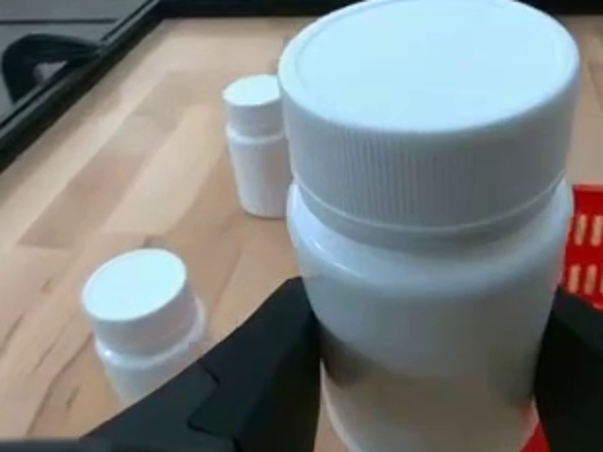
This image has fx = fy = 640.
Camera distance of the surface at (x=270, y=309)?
~9.5 cm.
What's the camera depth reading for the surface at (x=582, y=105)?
~41.4 cm.
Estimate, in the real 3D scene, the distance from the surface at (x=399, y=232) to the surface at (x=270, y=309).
~3.2 cm.
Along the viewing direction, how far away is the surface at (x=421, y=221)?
~6.7 cm.
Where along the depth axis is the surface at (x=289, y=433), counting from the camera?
~8.2 cm.
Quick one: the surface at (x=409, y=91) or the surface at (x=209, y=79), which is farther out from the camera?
The surface at (x=209, y=79).
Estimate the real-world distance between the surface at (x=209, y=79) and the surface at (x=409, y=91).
~46.6 cm.
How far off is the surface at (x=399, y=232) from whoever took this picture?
~6.9 cm.
